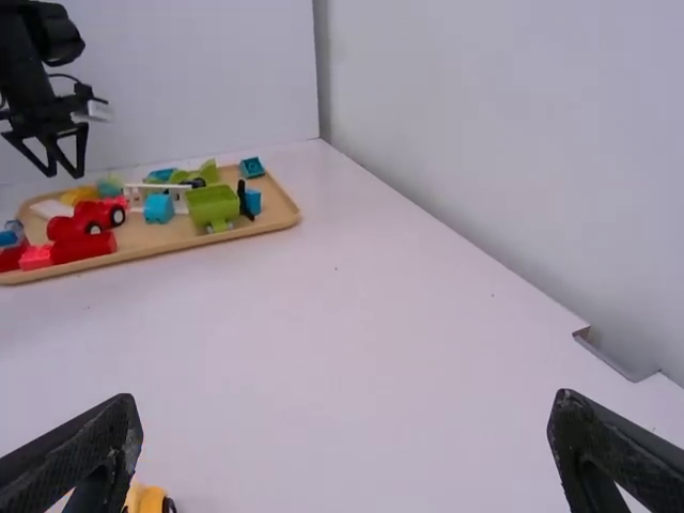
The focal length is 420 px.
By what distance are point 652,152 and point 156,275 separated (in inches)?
19.67

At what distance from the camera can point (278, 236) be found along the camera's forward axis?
556mm

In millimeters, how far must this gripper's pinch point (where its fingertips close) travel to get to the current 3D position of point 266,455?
223

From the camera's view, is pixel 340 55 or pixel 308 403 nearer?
pixel 308 403

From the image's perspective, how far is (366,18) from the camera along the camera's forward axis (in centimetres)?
70.1

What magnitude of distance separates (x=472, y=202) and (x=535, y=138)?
130mm

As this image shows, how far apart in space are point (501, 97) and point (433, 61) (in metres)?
0.14

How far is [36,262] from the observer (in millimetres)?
471

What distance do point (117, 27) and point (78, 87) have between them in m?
0.17

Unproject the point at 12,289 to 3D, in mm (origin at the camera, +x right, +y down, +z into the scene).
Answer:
(-370, 31, 463)

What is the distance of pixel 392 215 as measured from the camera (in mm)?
610

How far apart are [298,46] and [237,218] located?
450 mm

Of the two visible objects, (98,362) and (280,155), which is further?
(280,155)

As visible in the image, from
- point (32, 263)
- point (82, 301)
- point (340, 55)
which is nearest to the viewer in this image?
point (82, 301)

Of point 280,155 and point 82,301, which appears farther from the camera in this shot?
point 280,155

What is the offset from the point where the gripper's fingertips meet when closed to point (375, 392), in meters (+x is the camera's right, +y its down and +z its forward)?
(0.025, 0.069, 0.238)

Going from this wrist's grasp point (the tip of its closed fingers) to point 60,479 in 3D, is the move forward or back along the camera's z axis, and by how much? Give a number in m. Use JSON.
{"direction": "back", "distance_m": 0.025}

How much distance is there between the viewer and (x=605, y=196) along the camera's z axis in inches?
15.07

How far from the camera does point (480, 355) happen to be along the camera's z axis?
14.42 inches

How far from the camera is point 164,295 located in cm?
44.8

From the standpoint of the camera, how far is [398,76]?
0.65 metres

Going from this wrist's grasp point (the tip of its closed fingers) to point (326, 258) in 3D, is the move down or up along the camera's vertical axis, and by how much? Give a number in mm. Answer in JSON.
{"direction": "up", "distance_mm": 39}

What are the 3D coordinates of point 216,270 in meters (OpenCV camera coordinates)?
(-0.148, 0.011, 0.488)

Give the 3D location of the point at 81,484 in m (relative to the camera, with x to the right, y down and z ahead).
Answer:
(-0.052, 0.044, 0.082)

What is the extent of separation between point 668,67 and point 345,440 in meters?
0.37

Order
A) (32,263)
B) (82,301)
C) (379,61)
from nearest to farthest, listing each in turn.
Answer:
(82,301)
(32,263)
(379,61)

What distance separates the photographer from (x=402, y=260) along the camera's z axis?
19.77 inches
